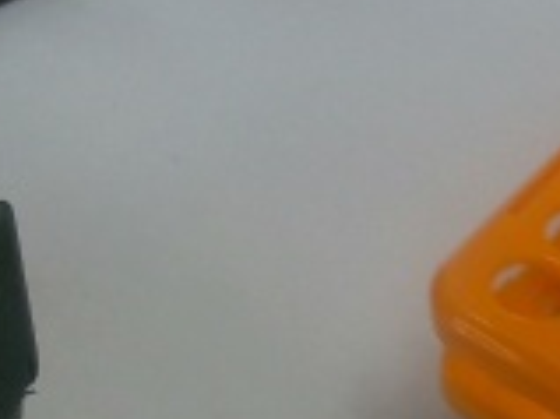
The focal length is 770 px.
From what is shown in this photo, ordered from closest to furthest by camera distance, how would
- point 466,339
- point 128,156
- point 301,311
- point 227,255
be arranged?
point 466,339, point 301,311, point 227,255, point 128,156

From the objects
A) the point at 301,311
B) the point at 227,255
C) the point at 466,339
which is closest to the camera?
the point at 466,339

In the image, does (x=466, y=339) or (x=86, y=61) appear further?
(x=86, y=61)

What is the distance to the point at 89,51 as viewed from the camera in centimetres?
36.5

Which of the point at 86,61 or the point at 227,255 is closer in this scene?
the point at 227,255

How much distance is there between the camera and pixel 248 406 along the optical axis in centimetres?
21.1

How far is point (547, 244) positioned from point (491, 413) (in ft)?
0.137

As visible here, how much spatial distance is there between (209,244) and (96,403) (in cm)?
6.5

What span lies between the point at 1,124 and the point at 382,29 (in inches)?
6.65

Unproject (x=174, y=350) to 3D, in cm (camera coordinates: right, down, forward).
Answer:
(-3.1, 4.2, 23.0)

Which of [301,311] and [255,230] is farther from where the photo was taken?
[255,230]

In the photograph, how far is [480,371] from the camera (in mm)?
172

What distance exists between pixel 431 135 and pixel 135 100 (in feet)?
0.417

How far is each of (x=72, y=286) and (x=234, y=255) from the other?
5.3 cm

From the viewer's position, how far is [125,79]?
344 millimetres

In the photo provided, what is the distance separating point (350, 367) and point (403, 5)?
8.11 inches

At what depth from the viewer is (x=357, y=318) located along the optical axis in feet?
0.746

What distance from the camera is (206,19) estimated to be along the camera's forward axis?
374mm

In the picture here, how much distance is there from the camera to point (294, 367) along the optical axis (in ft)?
0.715

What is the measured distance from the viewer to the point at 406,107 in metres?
0.301

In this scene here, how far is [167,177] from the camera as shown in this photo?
0.290m

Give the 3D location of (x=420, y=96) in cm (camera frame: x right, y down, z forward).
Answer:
(5.7, -4.5, 30.5)

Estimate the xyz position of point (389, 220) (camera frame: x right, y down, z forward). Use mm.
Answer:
(37, 4, 256)
